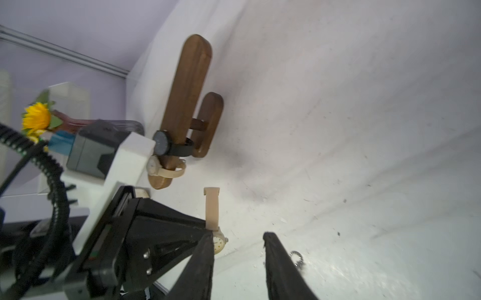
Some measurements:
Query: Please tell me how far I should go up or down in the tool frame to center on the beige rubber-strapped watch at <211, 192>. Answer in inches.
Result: 1.9 inches down
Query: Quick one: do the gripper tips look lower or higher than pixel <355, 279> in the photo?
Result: higher
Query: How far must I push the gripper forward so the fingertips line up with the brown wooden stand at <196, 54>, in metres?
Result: 0.218 metres
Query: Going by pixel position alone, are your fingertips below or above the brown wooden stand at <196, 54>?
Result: below
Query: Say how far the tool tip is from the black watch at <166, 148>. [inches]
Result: 8.8 inches
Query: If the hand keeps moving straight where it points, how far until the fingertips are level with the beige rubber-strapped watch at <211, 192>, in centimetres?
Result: 9.5 centimetres
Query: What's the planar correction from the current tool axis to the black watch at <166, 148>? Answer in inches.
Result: 4.7 inches to the left; 1.5 inches down
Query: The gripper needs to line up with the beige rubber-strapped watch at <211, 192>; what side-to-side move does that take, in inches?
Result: 1.3 inches to the left
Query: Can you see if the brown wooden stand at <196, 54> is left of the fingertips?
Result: yes
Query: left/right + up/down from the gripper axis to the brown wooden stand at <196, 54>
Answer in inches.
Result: 2.5 inches to the left; 3.5 inches up
